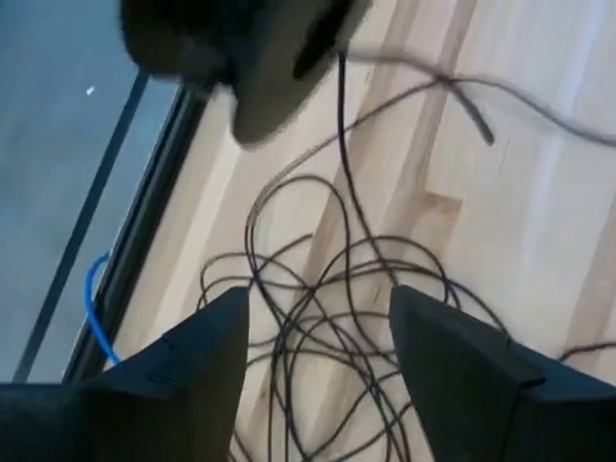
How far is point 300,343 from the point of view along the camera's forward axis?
0.281 m

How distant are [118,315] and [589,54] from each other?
0.380 metres

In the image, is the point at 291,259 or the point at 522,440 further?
the point at 291,259

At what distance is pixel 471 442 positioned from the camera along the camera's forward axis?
7.0 cm

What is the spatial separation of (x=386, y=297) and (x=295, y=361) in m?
0.075

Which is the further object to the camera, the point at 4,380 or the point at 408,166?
the point at 4,380

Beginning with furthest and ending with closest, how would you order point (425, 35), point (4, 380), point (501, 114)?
point (4, 380) → point (425, 35) → point (501, 114)

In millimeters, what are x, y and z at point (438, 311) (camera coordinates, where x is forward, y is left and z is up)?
(86, -26, -16)

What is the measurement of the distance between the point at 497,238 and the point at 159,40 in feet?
0.727

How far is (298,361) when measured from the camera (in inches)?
11.00

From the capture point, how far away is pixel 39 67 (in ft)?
6.283

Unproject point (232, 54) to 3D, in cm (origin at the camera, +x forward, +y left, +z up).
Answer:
(8.9, 1.6, 3.8)

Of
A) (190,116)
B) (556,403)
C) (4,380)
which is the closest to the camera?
(556,403)

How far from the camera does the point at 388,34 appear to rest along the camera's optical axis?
0.317 m

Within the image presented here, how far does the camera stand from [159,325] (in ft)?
1.066

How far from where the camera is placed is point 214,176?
0.343m

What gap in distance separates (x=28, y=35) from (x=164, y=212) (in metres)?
2.335

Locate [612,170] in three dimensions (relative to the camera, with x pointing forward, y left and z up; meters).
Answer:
(0.243, -0.171, 0.034)

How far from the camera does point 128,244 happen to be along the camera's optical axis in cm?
33.5

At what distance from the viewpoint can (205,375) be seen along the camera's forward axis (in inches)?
2.42

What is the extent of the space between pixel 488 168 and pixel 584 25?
106 mm

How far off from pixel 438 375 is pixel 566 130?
0.235 meters

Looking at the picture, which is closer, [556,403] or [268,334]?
[556,403]
